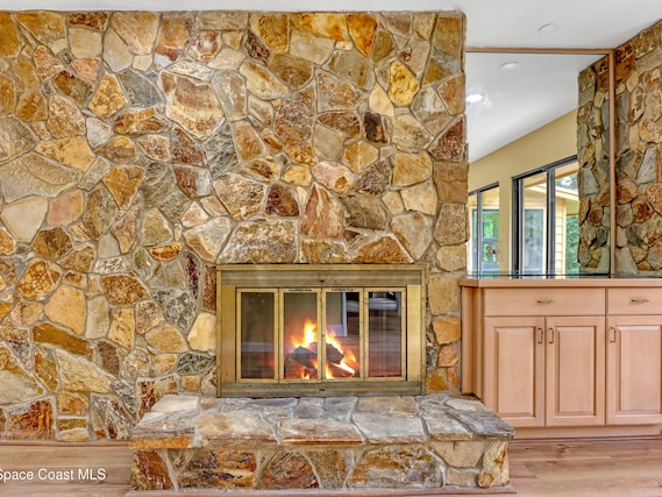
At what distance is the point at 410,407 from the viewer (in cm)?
234

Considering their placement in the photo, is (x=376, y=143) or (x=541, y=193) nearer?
(x=376, y=143)

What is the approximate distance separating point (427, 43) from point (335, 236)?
1280 millimetres

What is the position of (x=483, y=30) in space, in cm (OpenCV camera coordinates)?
(95, -136, 275)

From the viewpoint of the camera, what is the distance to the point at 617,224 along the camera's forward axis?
120 inches

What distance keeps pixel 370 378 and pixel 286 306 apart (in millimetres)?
652

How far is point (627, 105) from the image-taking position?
2.95 metres

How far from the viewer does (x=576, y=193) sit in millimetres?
3118

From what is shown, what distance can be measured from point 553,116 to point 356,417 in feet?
8.04

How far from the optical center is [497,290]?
8.16 ft

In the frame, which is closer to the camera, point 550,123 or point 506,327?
point 506,327

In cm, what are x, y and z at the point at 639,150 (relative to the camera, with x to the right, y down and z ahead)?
(199, -63, 287)

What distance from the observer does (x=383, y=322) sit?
8.54ft

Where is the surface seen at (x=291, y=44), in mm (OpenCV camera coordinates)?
(-236, -1204, 2573)

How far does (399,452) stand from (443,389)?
0.69m

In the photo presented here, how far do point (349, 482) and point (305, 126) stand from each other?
1.90 m

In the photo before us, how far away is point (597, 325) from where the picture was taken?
255 centimetres

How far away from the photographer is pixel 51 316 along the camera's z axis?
250cm

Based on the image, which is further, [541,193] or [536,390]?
[541,193]

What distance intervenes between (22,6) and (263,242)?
1929 millimetres

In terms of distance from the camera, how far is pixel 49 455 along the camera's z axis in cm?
234
